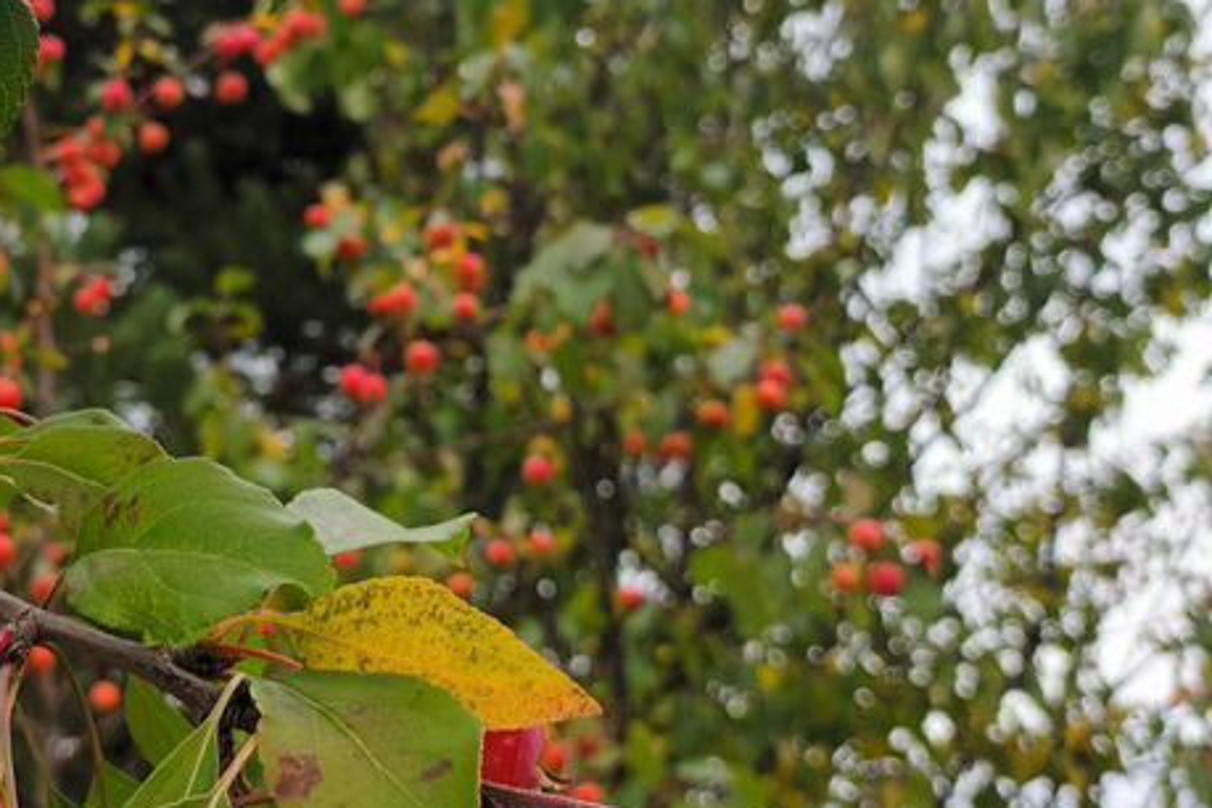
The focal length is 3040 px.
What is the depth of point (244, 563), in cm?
30.9
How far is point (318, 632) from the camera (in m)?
0.317
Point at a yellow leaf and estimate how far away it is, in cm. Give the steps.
Location: (434, 650)
Endpoints: (270, 619), (598, 706)
Size in pixels = √((598 - 270)² + (706 - 619)²) = 339 px
True size ≈ 3.5 cm
Distance = focal length · true size / size in pixels = 3040 · 3.5 / 339 = 31.4 cm
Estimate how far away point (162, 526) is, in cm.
32.0
